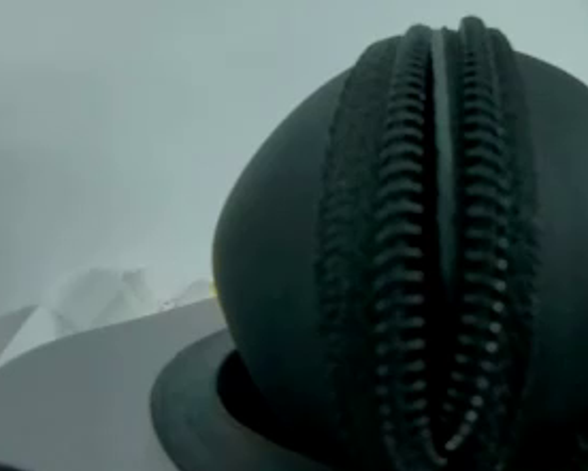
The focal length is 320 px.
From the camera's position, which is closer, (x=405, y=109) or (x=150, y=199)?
(x=405, y=109)

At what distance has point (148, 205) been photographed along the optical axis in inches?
20.97

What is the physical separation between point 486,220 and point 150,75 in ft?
1.77

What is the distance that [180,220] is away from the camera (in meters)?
0.55

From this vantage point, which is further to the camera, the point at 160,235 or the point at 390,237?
the point at 160,235

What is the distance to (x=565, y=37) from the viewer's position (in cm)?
67.3

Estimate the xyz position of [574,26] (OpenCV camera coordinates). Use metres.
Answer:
(0.964, -0.705, 0.670)

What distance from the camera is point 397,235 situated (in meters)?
0.07

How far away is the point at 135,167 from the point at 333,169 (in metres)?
0.50

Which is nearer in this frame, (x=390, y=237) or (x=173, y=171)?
(x=390, y=237)

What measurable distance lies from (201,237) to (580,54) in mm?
1327

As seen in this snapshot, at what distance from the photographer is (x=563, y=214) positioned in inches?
2.39

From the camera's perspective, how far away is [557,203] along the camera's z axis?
0.06m

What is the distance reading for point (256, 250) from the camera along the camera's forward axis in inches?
4.01

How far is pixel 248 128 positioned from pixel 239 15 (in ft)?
0.62

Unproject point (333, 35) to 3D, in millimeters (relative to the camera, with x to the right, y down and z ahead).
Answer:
(49, -357, 517)

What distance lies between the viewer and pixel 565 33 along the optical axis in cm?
66.8
